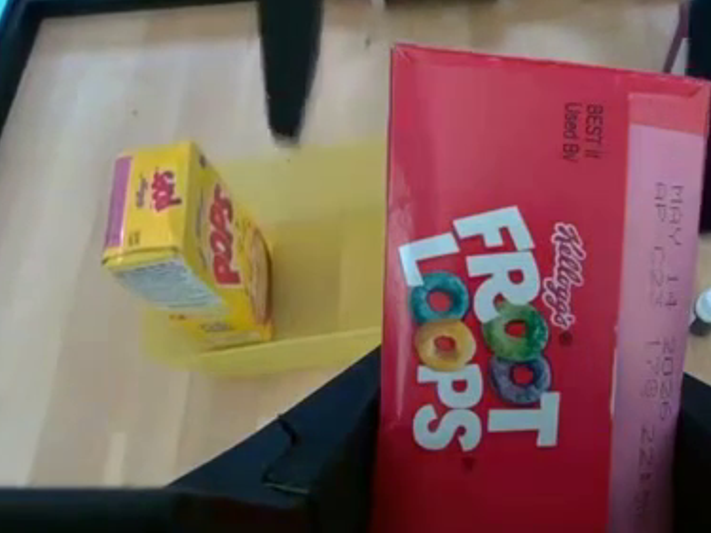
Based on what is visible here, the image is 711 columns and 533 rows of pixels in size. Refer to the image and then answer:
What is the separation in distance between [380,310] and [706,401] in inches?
13.06

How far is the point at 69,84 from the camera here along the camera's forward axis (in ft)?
1.810

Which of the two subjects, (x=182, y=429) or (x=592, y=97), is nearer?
(x=592, y=97)

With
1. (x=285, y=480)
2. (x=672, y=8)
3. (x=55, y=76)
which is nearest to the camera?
(x=285, y=480)

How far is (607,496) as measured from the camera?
7.1 cm

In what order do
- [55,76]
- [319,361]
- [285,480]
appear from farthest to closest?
[55,76]
[319,361]
[285,480]

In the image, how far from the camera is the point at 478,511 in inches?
2.86

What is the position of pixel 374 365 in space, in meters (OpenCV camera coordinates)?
(0.003, 0.015, 0.096)

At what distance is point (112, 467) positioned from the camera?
0.400 metres

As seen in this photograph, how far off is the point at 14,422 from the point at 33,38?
34.3 cm

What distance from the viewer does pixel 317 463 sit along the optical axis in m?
0.065

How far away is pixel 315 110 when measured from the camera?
48.7cm

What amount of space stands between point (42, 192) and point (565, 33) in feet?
1.399

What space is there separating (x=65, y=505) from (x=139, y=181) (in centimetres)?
30.5

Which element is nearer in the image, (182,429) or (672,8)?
(182,429)

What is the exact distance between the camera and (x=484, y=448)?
0.238ft

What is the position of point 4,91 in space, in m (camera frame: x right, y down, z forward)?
(-0.284, -0.143, 0.548)

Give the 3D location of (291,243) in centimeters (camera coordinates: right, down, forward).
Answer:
(-4.3, -1.6, 43.9)

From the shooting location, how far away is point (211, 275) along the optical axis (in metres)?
0.336

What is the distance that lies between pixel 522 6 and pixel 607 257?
485 mm

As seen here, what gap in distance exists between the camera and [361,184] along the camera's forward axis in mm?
449

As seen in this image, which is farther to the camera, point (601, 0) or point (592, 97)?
point (601, 0)

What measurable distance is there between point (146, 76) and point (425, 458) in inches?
20.85
